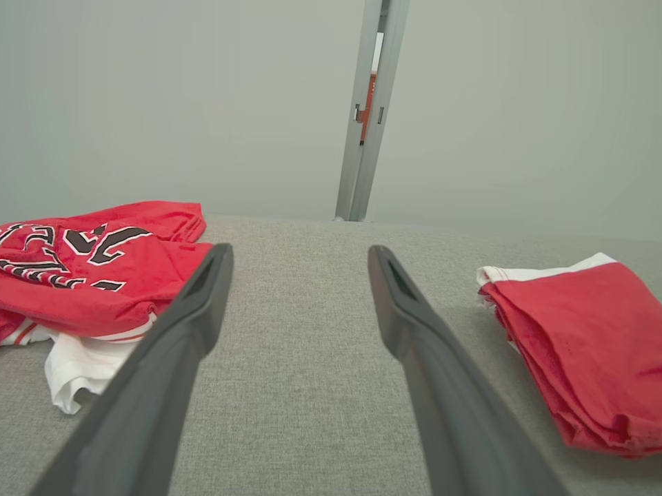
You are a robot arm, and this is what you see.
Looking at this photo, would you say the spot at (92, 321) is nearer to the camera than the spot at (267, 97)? Yes.
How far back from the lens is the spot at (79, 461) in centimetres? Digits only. 4.7
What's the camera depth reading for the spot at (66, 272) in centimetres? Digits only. 27.6
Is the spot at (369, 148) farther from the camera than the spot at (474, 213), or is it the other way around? spot at (474, 213)
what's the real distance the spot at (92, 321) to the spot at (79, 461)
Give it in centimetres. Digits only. 20.8
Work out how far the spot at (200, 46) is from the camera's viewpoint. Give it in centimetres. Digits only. 59.2
